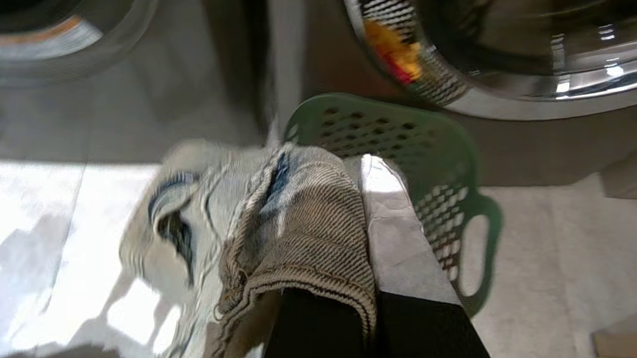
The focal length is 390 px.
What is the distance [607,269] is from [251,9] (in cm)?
87.9

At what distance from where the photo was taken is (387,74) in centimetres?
51.3

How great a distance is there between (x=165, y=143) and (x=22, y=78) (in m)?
0.244

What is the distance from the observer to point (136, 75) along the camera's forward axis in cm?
57.4

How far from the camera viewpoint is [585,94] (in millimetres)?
525

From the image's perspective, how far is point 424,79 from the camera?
0.513 metres

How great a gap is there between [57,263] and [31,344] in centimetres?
14.9

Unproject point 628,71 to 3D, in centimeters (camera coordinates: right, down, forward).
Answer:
(39.6, -13.8, 49.8)

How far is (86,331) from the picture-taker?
719 mm

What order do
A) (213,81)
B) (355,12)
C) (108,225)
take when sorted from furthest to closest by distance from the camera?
(108,225) → (213,81) → (355,12)

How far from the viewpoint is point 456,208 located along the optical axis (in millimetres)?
583

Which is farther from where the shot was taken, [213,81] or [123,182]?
[123,182]

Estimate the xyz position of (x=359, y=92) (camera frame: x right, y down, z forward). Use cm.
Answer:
(5.7, -12.3, 56.2)

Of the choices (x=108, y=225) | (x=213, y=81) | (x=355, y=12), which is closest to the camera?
(x=355, y=12)

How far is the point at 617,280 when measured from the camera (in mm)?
823

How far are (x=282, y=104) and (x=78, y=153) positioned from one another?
0.452 meters

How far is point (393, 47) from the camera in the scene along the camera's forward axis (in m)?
0.465

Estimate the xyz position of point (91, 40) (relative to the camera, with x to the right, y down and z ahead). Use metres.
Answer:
(-0.317, -0.193, 0.547)

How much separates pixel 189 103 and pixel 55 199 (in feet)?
1.349

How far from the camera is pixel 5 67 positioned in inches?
22.56

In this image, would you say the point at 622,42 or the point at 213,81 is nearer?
the point at 622,42

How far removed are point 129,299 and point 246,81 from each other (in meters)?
0.476
